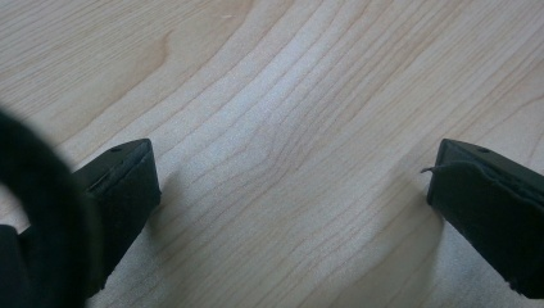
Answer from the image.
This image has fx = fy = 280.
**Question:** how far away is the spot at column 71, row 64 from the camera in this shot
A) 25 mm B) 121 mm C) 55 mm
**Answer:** B

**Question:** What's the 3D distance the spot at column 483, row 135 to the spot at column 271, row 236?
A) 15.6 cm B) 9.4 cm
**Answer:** B

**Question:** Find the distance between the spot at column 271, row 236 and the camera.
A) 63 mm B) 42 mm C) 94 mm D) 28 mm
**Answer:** C

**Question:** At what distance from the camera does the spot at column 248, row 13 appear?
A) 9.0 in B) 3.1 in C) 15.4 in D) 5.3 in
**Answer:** D

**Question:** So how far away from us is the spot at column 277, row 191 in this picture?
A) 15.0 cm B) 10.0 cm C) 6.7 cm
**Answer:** B

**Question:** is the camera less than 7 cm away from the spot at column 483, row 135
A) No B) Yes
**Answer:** A

